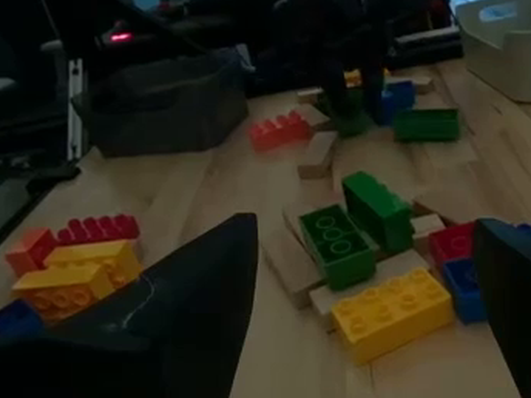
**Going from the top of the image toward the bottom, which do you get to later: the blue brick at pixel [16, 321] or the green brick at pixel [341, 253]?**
the blue brick

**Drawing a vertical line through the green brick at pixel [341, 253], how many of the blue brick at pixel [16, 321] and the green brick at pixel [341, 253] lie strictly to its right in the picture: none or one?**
none

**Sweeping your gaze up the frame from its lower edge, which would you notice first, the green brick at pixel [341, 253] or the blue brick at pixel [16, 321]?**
the blue brick

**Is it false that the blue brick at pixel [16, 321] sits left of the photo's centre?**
no

